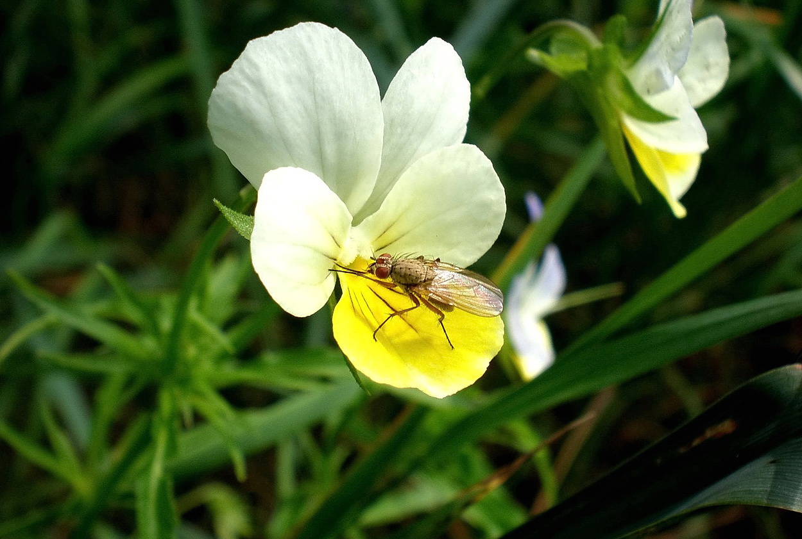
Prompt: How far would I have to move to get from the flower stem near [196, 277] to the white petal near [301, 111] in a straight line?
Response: Best guess: 17 millimetres.

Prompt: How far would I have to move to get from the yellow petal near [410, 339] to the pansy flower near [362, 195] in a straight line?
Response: Best guess: 8 millimetres.

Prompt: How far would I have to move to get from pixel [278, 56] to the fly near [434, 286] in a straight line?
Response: Best guess: 14 millimetres.

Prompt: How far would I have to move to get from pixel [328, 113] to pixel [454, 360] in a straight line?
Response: Best guess: 14 millimetres.

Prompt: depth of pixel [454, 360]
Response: It's roughly 57 millimetres from the lens.

